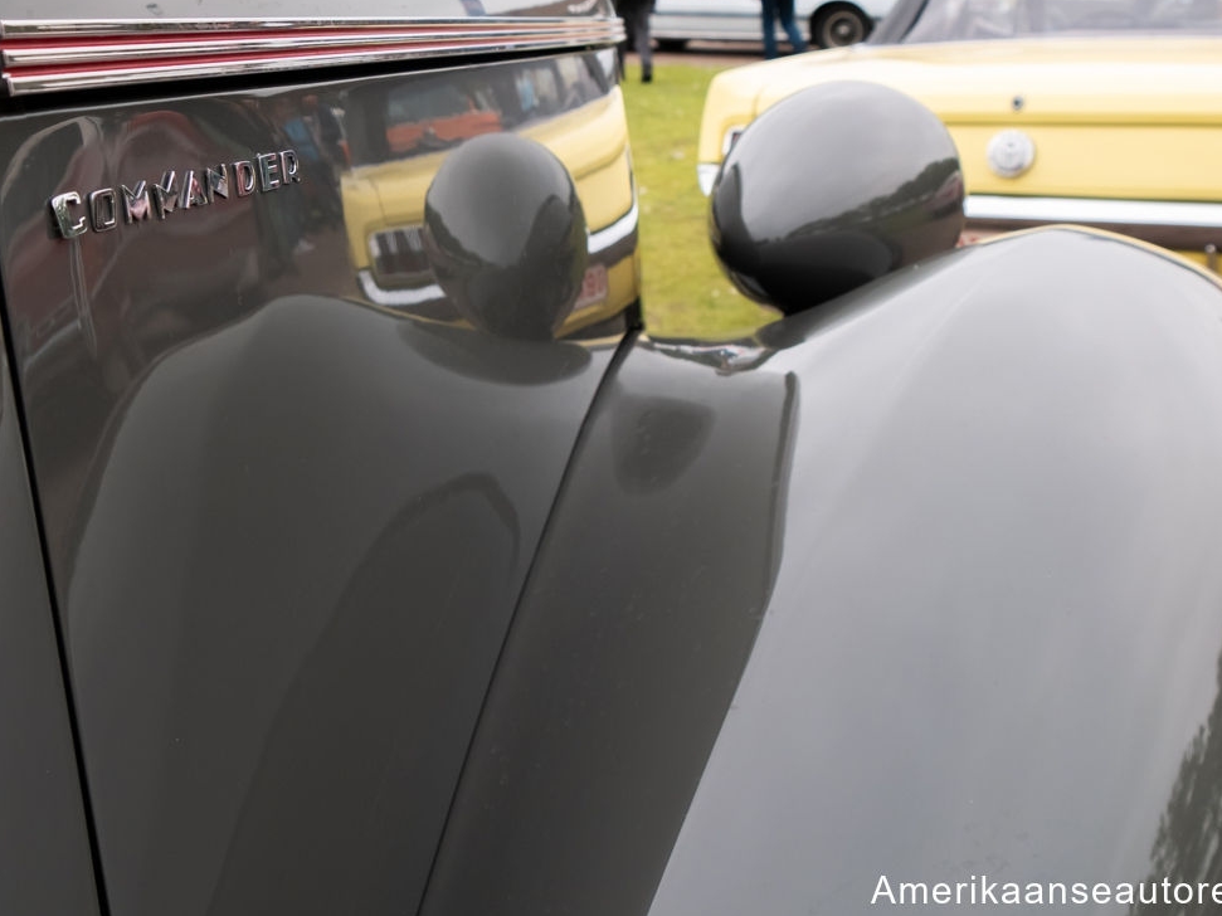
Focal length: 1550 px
Report the depth value at the commander chrome badge near column 171, row 193. I need it in cm. Roughly is fine.
88 centimetres
Estimate the real-world distance between the chrome trim molding near column 266, row 45 and the commander chrome badge near column 171, row 193. I need it in cm. Roughly is fine.
13 centimetres
